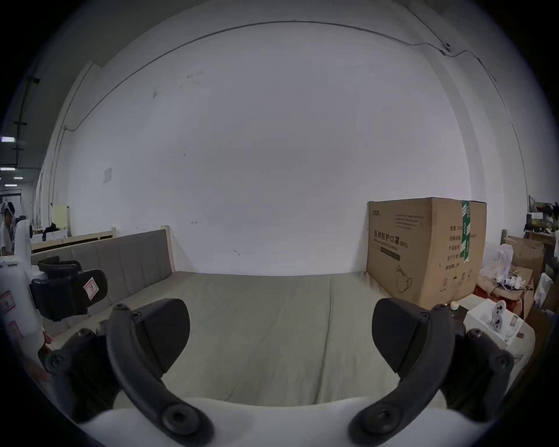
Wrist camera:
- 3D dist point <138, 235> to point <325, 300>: 1.205 meters
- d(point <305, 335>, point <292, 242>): 0.663 meters
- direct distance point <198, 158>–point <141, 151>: 0.764 meters
